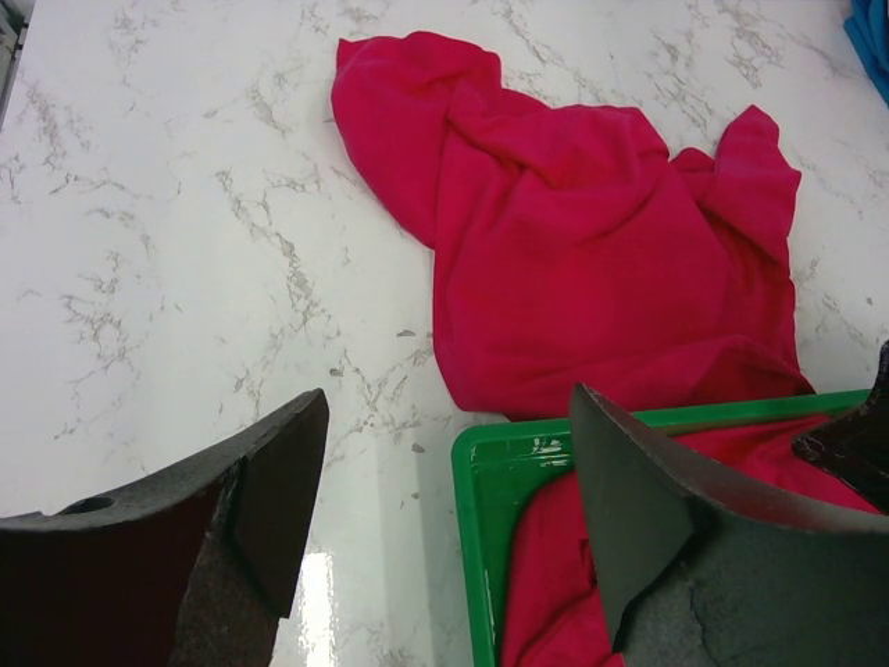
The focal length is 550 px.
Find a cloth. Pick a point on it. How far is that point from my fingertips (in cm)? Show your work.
Where the fingertips would meet: at (446, 404), depth ≈ 14.9 cm
Cloth: at (616, 267), depth ≈ 45.1 cm
Ahead = object depth - fingertip depth = 45.1 - 14.9 = 30.2 cm
Right of the fingertips ≈ 13.7 cm
Down from the fingertips ≈ -7.5 cm
Total distance = √(ahead² + right² + down²) = √(30.2² + 13.7² + (-7.5)²) = 34.0 cm
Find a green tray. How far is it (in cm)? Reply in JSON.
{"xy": [504, 462], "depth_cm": 39.7}
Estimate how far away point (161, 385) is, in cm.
40.5
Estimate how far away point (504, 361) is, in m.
0.42
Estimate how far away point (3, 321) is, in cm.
41.5
